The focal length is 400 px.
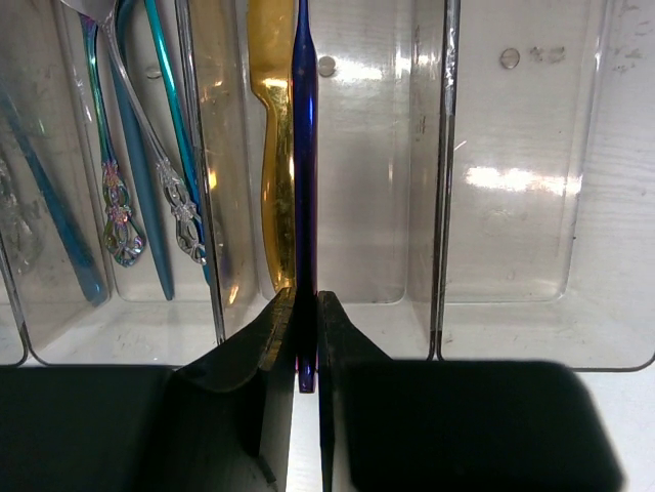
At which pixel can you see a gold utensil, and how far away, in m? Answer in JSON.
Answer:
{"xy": [271, 154], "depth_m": 0.180}

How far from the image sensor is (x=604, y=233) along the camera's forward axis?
187 mm

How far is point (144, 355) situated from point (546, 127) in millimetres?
232

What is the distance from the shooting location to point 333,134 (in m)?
0.18

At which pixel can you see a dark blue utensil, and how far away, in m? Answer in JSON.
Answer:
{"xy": [304, 154], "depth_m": 0.104}

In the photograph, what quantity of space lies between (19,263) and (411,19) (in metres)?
0.22

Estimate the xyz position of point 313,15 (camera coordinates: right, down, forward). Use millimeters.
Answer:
(-4, -100, 167)

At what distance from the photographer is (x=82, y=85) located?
17.9cm

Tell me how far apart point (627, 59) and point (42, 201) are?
0.27 metres

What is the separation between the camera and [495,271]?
0.20 meters

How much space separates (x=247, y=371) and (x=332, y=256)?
0.409 feet

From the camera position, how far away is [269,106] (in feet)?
0.57

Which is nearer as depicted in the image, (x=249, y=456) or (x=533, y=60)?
(x=249, y=456)

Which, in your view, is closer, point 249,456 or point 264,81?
point 249,456

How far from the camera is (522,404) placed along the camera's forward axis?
0.105 ft

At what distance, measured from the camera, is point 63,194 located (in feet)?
0.64

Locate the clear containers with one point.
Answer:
[440, 205]

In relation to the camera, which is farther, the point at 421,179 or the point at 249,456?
the point at 421,179

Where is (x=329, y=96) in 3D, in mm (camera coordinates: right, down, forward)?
(2, -69, 176)

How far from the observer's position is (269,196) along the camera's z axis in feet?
0.61
